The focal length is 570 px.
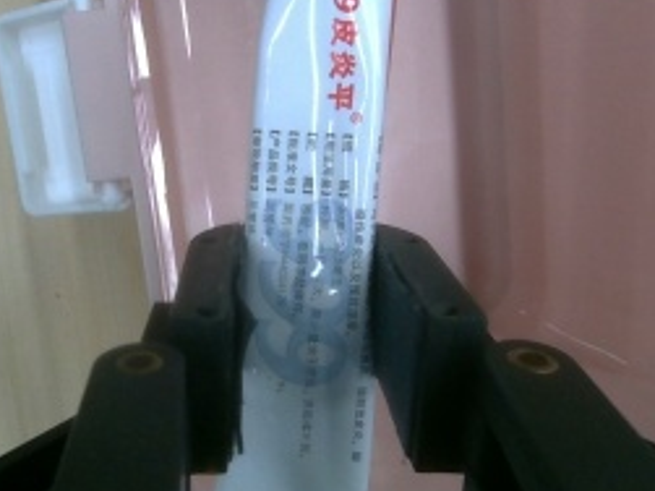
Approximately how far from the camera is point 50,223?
0.222 meters

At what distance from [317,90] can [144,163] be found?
1.80 inches

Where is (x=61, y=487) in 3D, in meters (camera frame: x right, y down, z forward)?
(-0.023, 0.021, 0.047)

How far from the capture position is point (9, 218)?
0.715ft

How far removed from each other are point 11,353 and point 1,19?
16.3 cm

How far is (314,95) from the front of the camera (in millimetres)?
74

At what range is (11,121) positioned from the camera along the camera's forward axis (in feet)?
0.397

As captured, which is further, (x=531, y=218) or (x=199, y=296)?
(x=531, y=218)

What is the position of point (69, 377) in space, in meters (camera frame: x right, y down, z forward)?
(-0.113, 0.058, 0.237)

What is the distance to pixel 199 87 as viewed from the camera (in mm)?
226

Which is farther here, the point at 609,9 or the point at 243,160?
the point at 243,160

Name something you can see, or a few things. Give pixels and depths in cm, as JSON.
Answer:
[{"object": "latch", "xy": [53, 116], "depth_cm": 12.0}, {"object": "tube", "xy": [322, 116], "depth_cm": 7.4}]

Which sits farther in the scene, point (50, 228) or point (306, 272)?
point (50, 228)

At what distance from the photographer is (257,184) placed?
78 millimetres

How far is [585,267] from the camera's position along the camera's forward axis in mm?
214

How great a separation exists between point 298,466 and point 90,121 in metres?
0.071

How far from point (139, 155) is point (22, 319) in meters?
0.163

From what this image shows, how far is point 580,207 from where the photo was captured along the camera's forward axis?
8.44 inches
